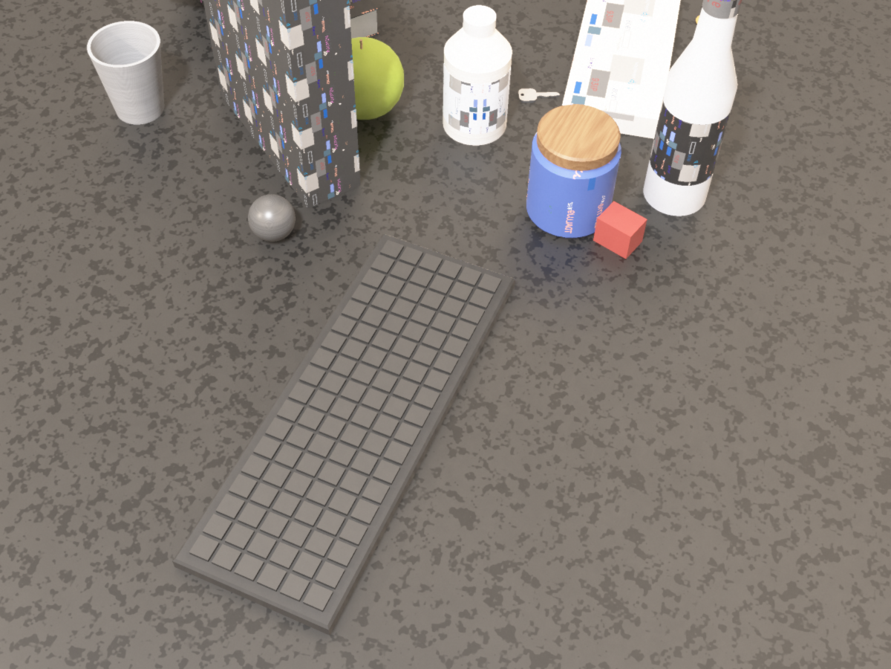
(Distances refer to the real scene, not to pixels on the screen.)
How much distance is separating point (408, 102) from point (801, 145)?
39.7cm

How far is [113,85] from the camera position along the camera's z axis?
1.098 m

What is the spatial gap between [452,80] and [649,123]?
0.663 feet

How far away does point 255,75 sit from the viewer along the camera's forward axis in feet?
3.408

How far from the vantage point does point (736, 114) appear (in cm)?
116.6

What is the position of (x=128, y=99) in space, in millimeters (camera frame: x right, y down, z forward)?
(-309, -228, 1113)

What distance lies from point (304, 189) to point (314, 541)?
35.7cm

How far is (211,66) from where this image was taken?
119.9 cm

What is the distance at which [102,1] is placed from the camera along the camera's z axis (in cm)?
126.2

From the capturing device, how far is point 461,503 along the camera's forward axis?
0.892 meters

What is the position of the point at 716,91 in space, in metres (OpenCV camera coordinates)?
(0.228, -0.204, 0.965)

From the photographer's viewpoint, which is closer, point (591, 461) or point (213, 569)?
point (213, 569)

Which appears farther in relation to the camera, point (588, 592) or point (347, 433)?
point (347, 433)

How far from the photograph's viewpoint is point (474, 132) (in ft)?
3.676

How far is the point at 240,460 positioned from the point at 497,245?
1.041 feet

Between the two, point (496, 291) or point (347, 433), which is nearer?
point (347, 433)

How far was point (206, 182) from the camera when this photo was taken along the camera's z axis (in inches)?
43.21

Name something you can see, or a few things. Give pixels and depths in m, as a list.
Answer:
- cup (134, 80): 1.092 m
- bottle (477, 79): 1.068 m
